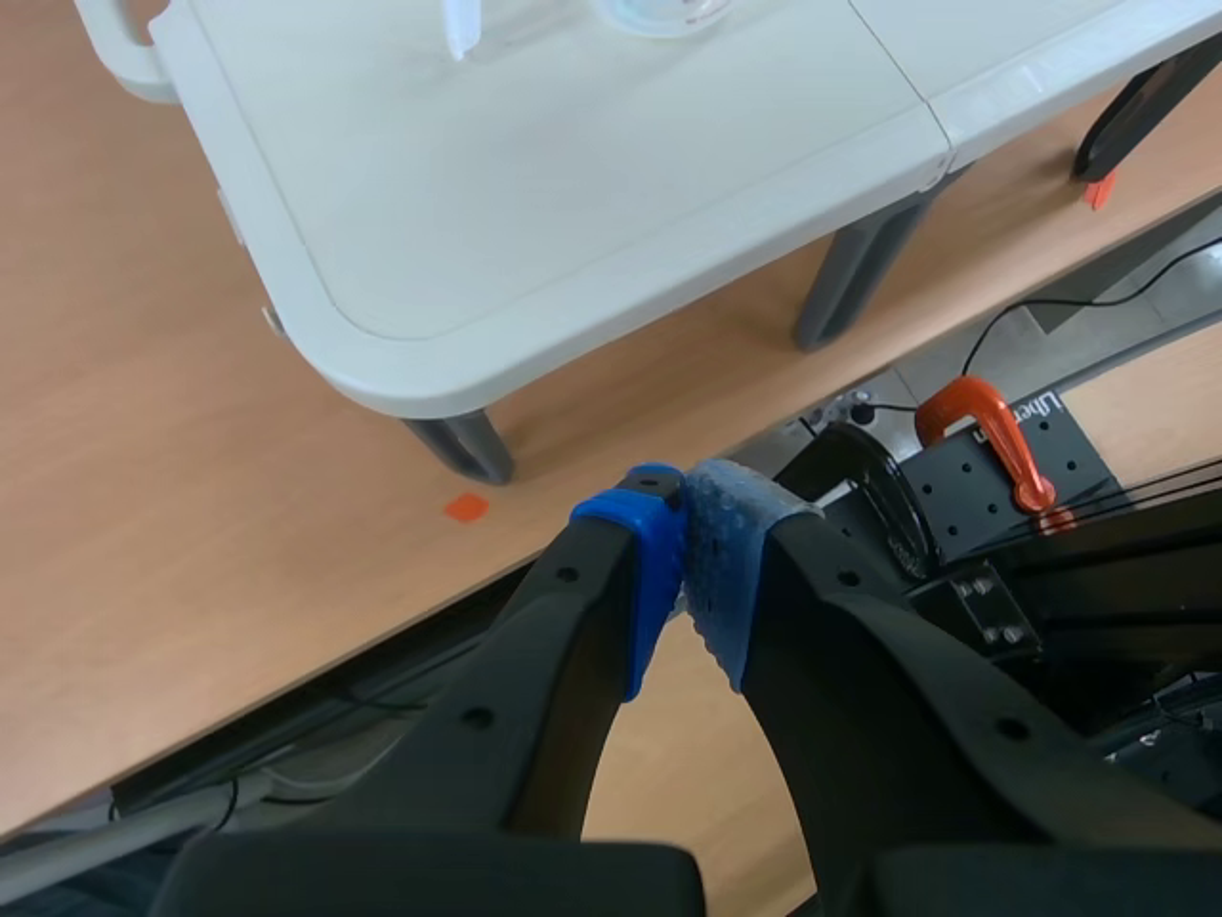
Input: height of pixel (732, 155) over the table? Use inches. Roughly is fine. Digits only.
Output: 9
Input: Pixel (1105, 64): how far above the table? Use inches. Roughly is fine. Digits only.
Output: 9
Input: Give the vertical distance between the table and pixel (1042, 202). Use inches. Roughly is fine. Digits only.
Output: 0
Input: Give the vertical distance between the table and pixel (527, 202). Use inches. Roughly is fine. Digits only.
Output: 9
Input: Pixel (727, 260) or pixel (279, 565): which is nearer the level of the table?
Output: pixel (279, 565)
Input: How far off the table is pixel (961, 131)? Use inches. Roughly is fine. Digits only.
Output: 9
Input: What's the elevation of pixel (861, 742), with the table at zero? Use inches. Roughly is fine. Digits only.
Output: 16
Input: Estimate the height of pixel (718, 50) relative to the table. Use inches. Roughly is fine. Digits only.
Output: 9
